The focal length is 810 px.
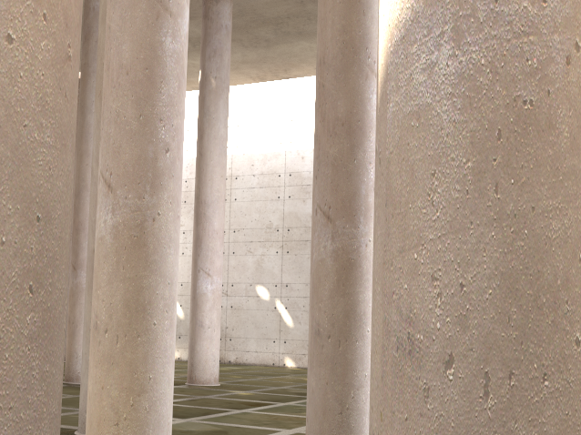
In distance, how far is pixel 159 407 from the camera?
283 inches

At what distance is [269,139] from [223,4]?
35.2 ft

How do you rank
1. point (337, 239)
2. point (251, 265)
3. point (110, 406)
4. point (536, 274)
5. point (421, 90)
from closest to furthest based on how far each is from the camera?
1. point (536, 274)
2. point (421, 90)
3. point (110, 406)
4. point (337, 239)
5. point (251, 265)

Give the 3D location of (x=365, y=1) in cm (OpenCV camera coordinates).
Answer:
(85, -245, 938)

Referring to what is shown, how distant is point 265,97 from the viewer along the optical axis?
3180 cm

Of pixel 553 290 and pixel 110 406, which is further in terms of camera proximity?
pixel 110 406

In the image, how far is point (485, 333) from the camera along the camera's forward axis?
2.64 meters

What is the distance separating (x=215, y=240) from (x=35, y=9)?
17397 mm

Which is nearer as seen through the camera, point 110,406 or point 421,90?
point 421,90

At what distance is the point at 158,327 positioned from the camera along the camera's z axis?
7257 mm

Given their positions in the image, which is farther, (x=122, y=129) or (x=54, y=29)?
(x=122, y=129)

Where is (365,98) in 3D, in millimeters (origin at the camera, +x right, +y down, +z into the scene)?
(840, -1333, 9234)

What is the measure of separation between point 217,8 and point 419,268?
63.0 ft

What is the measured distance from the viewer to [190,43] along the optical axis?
26138 millimetres

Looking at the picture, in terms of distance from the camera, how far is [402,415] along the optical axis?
2748 millimetres

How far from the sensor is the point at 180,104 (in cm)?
769

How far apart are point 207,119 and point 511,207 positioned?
18.3m

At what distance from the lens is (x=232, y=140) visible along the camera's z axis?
32.1 metres

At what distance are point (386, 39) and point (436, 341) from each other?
114 centimetres

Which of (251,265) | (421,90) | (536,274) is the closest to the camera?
(536,274)

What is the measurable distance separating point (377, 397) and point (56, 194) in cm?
140

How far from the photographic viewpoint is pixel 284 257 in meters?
30.5

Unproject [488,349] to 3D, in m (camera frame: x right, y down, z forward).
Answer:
(0.64, 0.43, 2.63)
